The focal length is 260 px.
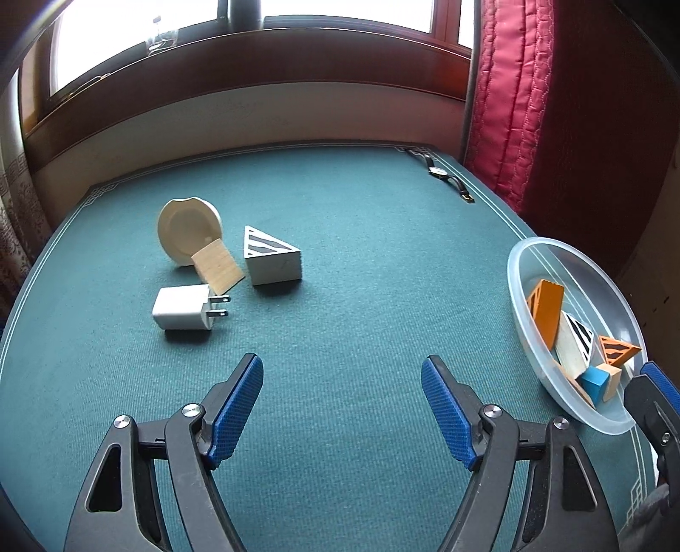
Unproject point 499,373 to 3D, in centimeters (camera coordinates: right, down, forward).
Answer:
(11.8, 6.4, 16.1)

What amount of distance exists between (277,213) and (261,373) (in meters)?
0.20

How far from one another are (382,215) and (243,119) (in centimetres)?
33.4

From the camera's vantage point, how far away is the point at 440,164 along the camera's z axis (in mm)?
418

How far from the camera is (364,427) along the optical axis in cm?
13.6

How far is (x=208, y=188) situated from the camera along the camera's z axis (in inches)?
12.21

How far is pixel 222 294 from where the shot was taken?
19.3cm

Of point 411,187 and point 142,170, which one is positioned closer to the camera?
point 411,187

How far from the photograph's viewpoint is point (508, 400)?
14.6 centimetres

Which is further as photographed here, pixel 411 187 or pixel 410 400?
pixel 411 187

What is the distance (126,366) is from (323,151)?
1.372 ft

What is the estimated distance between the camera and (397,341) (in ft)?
0.58

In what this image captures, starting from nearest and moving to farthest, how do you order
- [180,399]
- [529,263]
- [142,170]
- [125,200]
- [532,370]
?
1. [180,399]
2. [532,370]
3. [529,263]
4. [125,200]
5. [142,170]

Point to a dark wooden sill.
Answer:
[238,71]

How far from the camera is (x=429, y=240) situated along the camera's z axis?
25.6 centimetres

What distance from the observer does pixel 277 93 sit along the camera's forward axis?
365mm

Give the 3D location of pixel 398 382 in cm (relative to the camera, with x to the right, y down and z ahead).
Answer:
(3.8, 6.1, 15.7)

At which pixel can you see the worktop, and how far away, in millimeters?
(349, 322), 185 millimeters

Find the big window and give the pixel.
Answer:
(140, 38)

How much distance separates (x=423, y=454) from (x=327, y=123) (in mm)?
515
